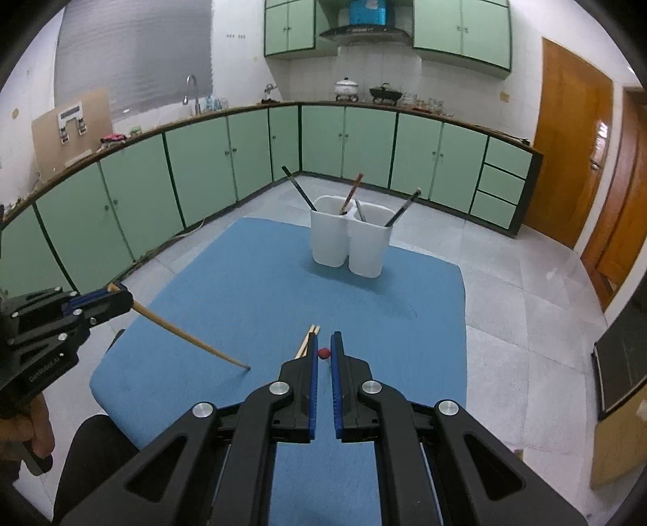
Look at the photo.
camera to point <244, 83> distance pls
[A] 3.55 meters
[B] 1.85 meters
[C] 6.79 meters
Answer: B
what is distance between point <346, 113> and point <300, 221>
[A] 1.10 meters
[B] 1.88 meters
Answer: A
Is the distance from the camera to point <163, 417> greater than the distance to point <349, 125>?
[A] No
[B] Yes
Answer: A
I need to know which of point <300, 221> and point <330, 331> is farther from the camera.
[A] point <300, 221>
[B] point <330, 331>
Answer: A
